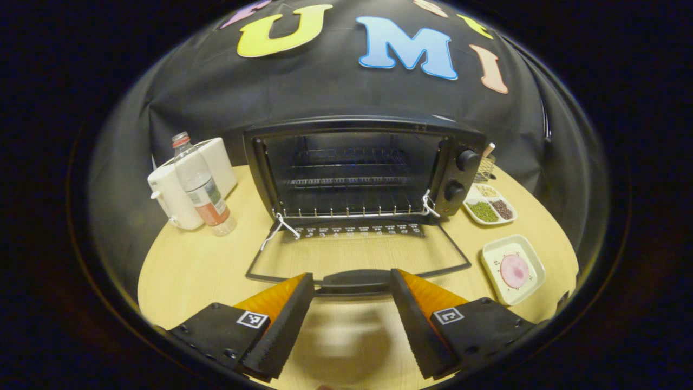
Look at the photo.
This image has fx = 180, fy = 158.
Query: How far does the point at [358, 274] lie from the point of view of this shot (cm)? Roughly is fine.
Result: About 22 centimetres
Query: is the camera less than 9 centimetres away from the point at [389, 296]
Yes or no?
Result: No
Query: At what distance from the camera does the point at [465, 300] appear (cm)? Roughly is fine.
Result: About 7 centimetres
